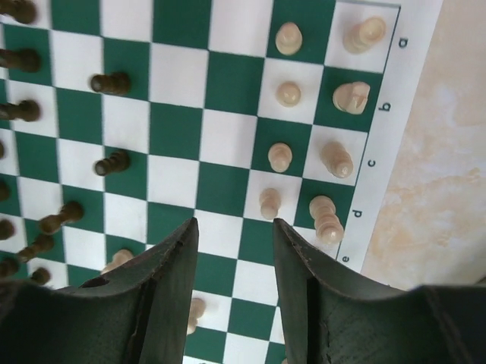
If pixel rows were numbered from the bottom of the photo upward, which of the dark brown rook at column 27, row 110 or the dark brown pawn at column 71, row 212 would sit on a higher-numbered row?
the dark brown rook

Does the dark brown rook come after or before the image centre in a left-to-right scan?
before

